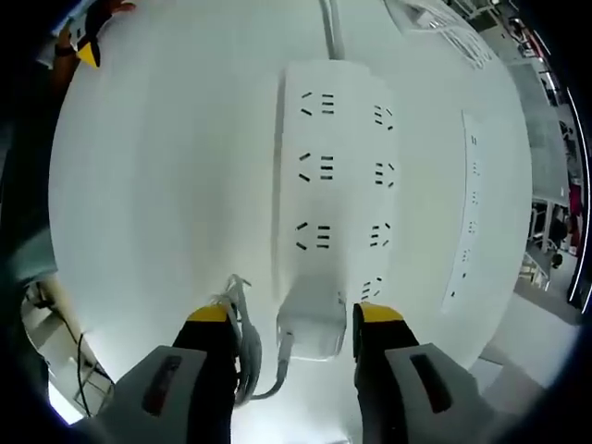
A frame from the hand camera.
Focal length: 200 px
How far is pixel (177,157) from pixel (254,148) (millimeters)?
My estimate is 64 millimeters.

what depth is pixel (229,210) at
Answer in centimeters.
Its depth is about 14.3 centimeters.

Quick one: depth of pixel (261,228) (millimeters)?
Its depth is about 149 millimeters.

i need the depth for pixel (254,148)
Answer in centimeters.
13.8 centimeters or so.

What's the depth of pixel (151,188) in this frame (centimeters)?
About 12.9 centimeters.

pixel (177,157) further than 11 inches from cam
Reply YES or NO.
NO.

